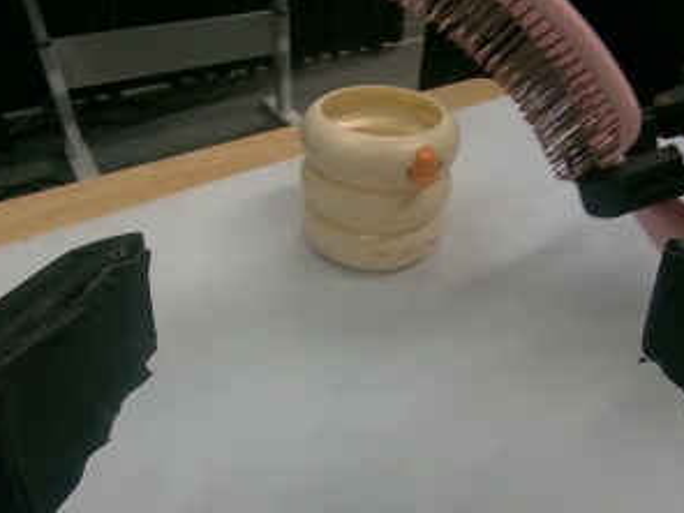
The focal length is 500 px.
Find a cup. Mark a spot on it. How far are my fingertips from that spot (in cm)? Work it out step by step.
Where the fingertips would meet: at (393, 269), depth ≈ 11.4 cm
Cup: at (382, 179), depth ≈ 29.5 cm
Forward = object depth − fingertip depth = 29.5 − 11.4 = 18.1 cm
Right of the fingertips ≈ 0.9 cm
Down from the fingertips ≈ -4.1 cm
Total distance = √(forward² + right² + down²) = √(18.1² + 0.9² + (-4.1)²) = 18.6 cm
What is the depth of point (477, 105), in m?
0.581
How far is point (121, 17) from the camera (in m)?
1.706
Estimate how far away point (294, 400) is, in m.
0.262
